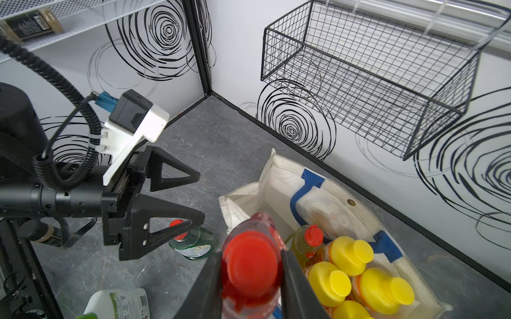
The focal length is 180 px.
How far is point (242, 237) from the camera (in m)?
0.09
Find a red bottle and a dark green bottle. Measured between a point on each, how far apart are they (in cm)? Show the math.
Red bottle: at (252, 247), depth ≈ 8.2 cm
Dark green bottle: at (194, 244), depth ≈ 33.9 cm
Offset across the image ≈ 15.6 cm
Depth offset = 33.9 − 8.2 = 25.7 cm
Distance = √(offset across the image² + depth offset²) = √(15.6² + 25.7²) = 30.1 cm
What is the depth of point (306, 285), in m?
0.07
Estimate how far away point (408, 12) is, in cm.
26.5
